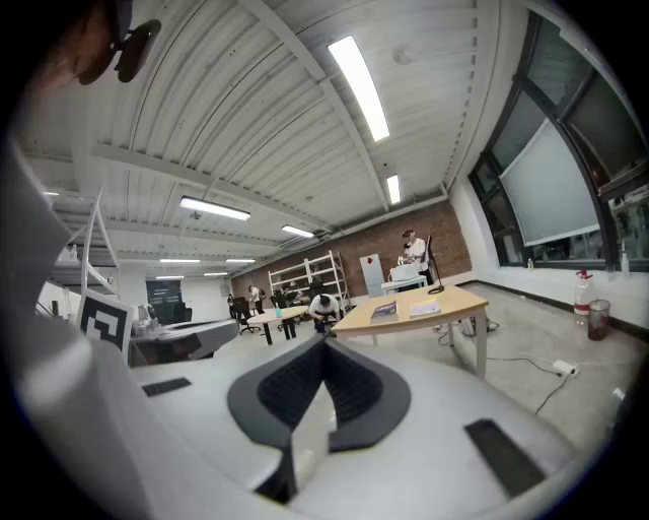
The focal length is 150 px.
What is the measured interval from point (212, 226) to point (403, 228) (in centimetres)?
513.0

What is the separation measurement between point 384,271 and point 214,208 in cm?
446.9

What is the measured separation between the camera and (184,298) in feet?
15.510

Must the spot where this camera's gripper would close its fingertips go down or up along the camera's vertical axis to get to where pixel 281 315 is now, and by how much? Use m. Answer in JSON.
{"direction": "down", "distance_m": 0.710}

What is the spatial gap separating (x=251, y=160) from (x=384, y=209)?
392.4cm

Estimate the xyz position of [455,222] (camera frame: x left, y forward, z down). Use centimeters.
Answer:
(-373.0, 341.9, -100.0)

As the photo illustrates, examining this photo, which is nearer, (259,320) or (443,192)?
(259,320)

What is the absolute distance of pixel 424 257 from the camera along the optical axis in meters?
1.229

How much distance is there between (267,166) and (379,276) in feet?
11.734

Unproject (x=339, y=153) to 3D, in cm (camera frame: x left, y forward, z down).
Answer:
(-24.6, 201.3, -156.6)

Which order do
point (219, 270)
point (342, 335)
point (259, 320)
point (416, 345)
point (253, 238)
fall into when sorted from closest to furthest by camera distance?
point (342, 335) < point (416, 345) < point (259, 320) < point (253, 238) < point (219, 270)

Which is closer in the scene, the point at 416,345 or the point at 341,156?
the point at 416,345

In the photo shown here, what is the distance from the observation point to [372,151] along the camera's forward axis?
205.6 centimetres

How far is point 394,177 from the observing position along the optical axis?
2.267 meters

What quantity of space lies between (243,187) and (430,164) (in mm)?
3625

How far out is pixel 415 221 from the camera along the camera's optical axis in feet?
13.129

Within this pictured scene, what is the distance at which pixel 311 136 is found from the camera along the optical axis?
5.318 feet

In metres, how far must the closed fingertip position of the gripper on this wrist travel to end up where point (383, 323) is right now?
0.912

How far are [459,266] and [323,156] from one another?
14.348ft

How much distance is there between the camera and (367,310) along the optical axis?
132.0 centimetres

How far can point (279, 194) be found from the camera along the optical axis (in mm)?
2725

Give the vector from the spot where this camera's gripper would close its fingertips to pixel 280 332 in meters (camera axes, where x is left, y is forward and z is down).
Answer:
(1.225, 3.991, 2.100)

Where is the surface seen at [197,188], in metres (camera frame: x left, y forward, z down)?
(1.953, 1.851, -1.092)

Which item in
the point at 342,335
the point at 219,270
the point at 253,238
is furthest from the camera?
the point at 219,270

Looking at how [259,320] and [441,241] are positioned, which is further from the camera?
[441,241]

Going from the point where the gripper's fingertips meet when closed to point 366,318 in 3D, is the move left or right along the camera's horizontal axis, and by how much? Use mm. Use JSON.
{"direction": "right", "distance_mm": 339}

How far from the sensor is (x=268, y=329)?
2146mm
